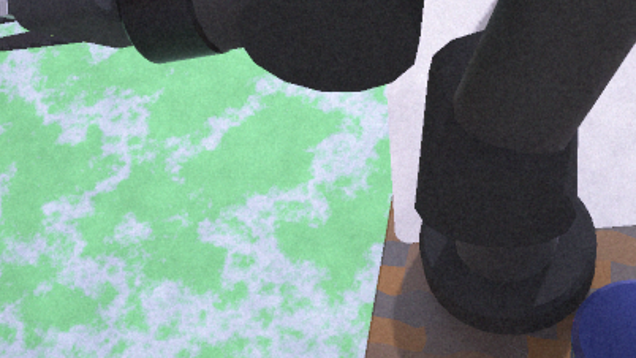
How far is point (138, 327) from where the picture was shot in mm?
1515

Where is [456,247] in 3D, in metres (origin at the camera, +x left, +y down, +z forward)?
(-0.095, 0.047, 0.774)

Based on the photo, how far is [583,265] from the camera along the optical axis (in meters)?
0.752

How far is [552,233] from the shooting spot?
658mm

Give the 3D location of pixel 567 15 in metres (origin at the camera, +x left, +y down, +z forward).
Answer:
(-0.114, -0.075, 0.513)

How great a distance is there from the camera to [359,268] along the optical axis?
59.26 inches

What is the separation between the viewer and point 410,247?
0.820 meters

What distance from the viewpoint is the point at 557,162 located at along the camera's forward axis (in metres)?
0.624

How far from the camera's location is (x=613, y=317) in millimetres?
652

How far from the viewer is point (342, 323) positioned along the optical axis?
146.7 centimetres

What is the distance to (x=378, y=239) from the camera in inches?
59.95
